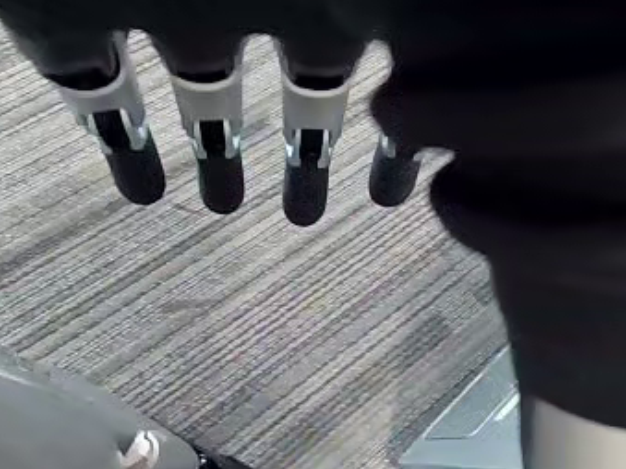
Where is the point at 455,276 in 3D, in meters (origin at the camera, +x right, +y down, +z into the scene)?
(0.157, 0.048, 0.627)

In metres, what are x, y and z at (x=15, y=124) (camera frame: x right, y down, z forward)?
(-0.297, -0.107, 0.572)

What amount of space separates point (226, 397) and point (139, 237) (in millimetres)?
182

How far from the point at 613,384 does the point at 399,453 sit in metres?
0.53

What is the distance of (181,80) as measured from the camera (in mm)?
158

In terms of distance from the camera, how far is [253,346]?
1.793 ft

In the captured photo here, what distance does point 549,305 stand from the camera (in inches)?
2.25

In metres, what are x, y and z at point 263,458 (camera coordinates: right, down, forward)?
(-0.048, 0.213, 0.508)

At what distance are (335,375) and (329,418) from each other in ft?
0.14

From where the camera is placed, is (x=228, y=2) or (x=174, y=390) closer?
(x=228, y=2)

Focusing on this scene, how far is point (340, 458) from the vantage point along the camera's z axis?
52.5 centimetres

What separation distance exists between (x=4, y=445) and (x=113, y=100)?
4.20 inches

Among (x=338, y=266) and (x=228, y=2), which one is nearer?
(x=228, y=2)

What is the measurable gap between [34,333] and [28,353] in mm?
19

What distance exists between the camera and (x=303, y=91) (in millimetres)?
167

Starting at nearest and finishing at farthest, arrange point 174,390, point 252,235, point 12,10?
point 12,10 → point 174,390 → point 252,235

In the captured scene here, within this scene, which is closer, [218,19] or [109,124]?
[218,19]

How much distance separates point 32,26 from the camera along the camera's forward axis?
74mm

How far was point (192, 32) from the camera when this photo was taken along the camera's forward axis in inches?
2.80

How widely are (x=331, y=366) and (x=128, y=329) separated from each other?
20.3 centimetres

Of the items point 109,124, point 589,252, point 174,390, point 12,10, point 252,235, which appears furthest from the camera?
point 252,235

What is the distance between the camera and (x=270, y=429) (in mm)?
521

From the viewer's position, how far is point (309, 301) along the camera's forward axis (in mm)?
576
